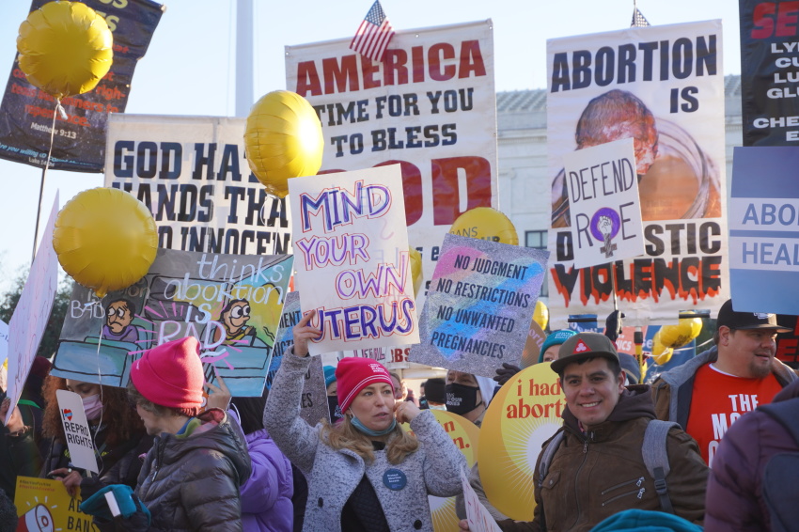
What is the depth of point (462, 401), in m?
6.103
